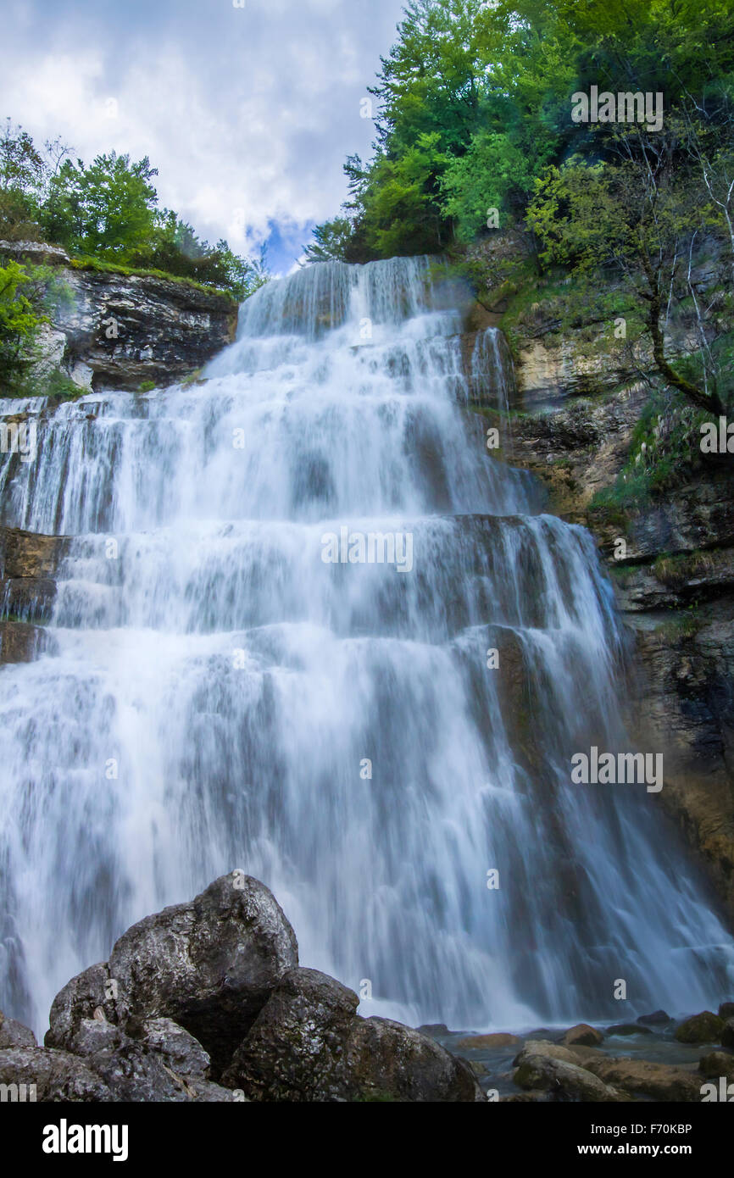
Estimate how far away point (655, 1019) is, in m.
8.32
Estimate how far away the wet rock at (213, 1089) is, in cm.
478.9
